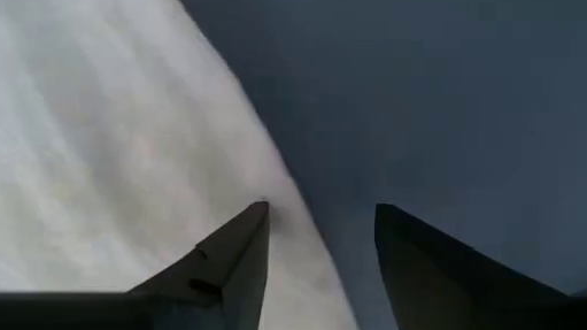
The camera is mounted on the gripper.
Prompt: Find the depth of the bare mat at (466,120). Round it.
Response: That's 4 inches.

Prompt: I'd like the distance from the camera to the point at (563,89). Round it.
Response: 4 inches from the camera.

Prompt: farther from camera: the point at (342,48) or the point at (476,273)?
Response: The point at (342,48) is the farther one.

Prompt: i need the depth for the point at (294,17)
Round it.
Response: That's 4 inches.

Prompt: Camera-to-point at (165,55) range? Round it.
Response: Approximately 4 inches.

